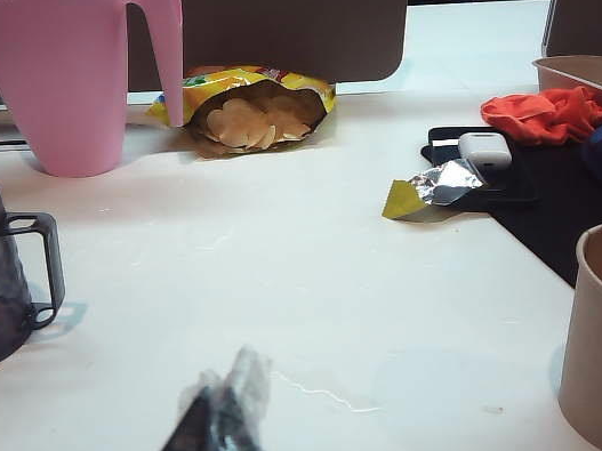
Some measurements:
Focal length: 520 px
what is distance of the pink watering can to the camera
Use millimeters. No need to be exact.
Roughly 461 mm.
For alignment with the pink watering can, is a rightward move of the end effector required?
No.
